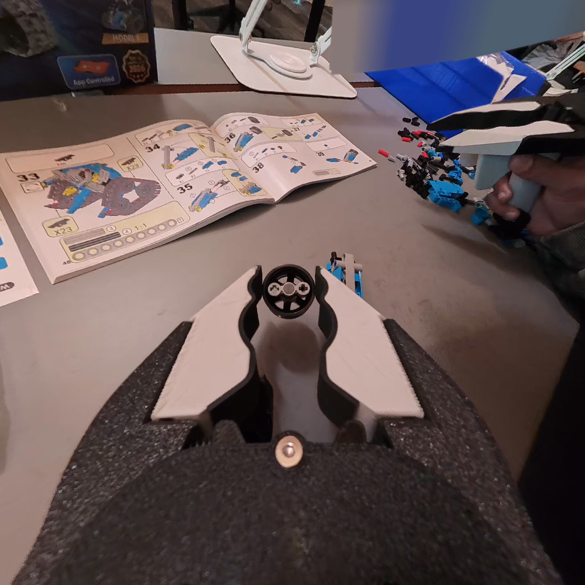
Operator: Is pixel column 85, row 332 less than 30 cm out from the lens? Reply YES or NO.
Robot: YES
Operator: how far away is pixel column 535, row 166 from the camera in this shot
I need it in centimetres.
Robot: 23.4 cm
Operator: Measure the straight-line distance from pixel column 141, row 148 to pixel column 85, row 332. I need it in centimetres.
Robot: 17.5 cm
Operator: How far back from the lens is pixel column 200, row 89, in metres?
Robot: 0.321 m
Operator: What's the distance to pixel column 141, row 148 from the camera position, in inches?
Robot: 8.9 in
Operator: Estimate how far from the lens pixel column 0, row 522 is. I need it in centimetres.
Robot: 10.6 cm
